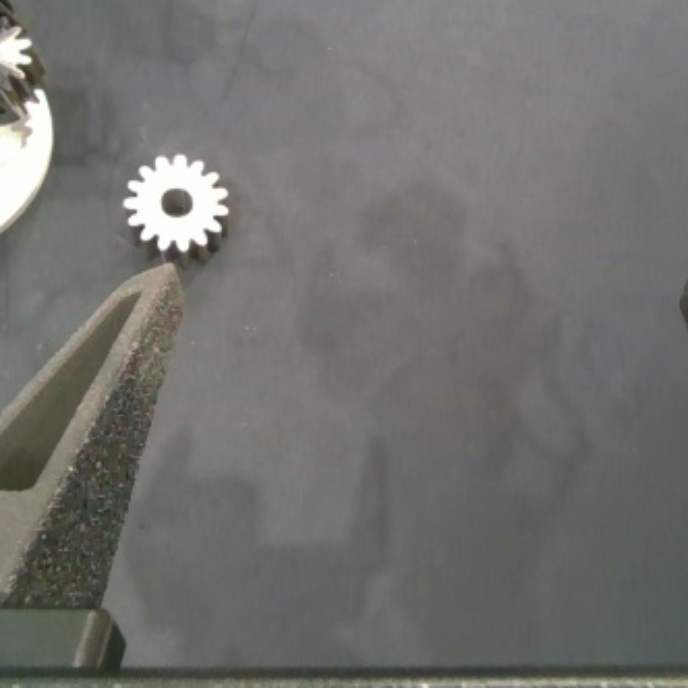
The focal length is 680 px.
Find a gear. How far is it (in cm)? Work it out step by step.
Position in the image: (179, 208)
Edges: (125, 205), (222, 205)
Apparent span = 222 - 125 = 97 px
Actual span: about 4.7 cm
Depth = focal length * actual span / apparent span = 680 * 4.7 / 97 = 32.9 cm
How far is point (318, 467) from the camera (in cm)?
35.1
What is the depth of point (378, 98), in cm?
39.9
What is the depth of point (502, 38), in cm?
42.5
